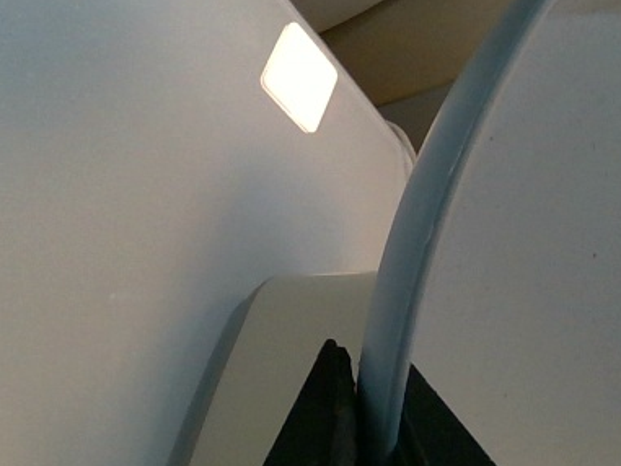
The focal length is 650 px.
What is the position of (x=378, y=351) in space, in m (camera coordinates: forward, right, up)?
(0.085, 0.009, -0.015)

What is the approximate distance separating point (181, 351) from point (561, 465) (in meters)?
0.358

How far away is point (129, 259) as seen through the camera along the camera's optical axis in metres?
0.446

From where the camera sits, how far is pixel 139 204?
1.504 ft

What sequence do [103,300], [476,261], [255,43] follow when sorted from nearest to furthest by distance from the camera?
[476,261] < [103,300] < [255,43]

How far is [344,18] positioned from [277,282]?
0.381 m

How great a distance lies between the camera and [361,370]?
90mm

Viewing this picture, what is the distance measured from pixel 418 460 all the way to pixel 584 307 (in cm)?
8.0

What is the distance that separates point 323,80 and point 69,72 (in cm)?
27.6

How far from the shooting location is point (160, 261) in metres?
0.465

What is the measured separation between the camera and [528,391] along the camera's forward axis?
13.3 cm

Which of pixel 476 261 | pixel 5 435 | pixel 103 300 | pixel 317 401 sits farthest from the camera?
pixel 103 300

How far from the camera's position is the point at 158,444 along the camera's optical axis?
44.4 cm

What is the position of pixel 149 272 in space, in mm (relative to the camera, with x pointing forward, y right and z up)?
(457, -114, -28)

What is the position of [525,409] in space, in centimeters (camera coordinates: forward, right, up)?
(13.3, 4.4, -3.6)

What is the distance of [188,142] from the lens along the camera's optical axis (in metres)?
0.500

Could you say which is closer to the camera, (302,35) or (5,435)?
(5,435)

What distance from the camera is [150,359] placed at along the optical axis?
448 mm

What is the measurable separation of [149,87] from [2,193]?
0.142 meters

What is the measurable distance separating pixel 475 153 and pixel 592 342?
0.080 metres

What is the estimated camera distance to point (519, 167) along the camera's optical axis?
123 mm

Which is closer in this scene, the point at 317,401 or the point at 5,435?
the point at 317,401

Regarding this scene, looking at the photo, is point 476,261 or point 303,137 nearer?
point 476,261
